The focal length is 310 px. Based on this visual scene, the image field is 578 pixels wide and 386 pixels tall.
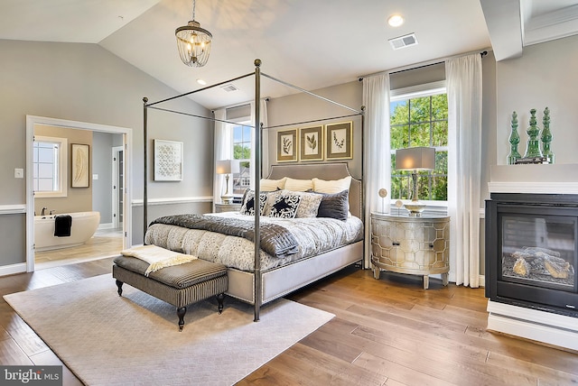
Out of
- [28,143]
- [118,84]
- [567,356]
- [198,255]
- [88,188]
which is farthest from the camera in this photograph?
[88,188]

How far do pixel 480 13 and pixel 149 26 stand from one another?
4051mm

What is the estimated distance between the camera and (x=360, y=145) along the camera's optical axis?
462cm

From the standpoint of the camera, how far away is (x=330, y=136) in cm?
495

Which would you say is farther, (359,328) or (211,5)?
(211,5)

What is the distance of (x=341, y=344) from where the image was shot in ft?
7.67

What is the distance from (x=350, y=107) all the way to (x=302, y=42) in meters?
1.19

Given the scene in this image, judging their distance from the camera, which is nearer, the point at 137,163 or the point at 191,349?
the point at 191,349

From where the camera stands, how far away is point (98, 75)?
195 inches

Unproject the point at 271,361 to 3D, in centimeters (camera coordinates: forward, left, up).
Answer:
(211, 12, -114)

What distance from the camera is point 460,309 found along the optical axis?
300 cm

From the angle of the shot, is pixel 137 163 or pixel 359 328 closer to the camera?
pixel 359 328

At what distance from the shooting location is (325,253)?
357 centimetres

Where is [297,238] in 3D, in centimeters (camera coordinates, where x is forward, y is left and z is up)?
(315, -9, -46)

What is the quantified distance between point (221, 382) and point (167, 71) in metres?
5.05

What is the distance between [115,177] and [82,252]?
3232 millimetres

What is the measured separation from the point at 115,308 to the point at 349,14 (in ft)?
12.4

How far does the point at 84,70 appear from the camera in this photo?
188 inches

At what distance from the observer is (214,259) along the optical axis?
300cm

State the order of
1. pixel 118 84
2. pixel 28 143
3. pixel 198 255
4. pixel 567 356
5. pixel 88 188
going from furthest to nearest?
1. pixel 88 188
2. pixel 118 84
3. pixel 28 143
4. pixel 198 255
5. pixel 567 356

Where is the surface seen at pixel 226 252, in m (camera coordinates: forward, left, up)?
(2.92, 0.59, -0.56)

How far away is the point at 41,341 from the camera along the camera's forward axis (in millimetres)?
2344

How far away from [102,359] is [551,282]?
3.35m
